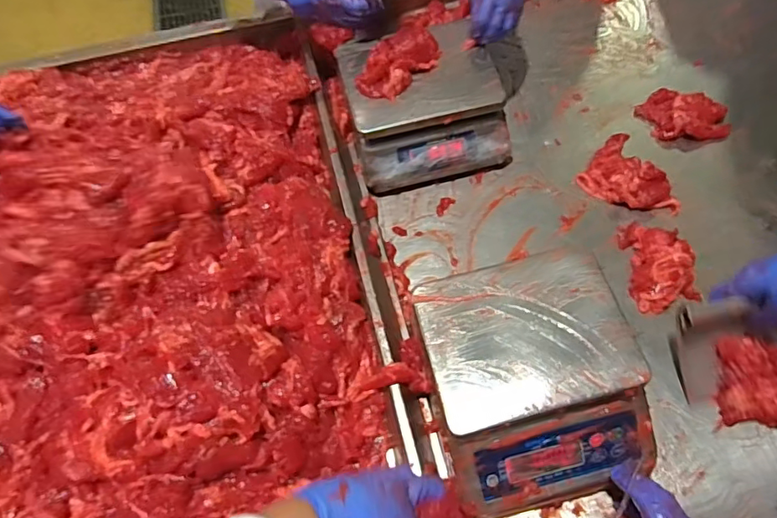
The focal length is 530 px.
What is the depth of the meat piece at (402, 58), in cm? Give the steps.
Endpoints: (358, 91), (433, 35)
Actual size ≈ 13.7 cm
Size in the image = √((433 - 358)² + (91 - 35)²) = 94 px
Depth = focal length × actual size / size in the image = 530 × 13.7 / 94 = 77.2 cm
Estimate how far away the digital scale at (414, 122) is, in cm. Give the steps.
Endpoints: (350, 119), (504, 84)
Actual size ≈ 24.8 cm
Size in the image = √((504 - 350)² + (119 - 84)²) = 158 px
Depth = focal length × actual size / size in the image = 530 × 24.8 / 158 = 83.2 cm
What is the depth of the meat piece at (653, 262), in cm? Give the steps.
Endpoints: (636, 222), (656, 315)
Actual size ≈ 13.3 cm
Size in the image = √((656 - 636)² + (315 - 222)²) = 95 px
Depth = focal length × actual size / size in the image = 530 × 13.3 / 95 = 74.2 cm
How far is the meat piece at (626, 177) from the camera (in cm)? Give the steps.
Endpoints: (606, 141), (676, 209)
Actual size ≈ 15.0 cm
Size in the image = √((676 - 606)² + (209 - 141)²) = 98 px
Depth = focal length × actual size / size in the image = 530 × 15.0 / 98 = 81.1 cm
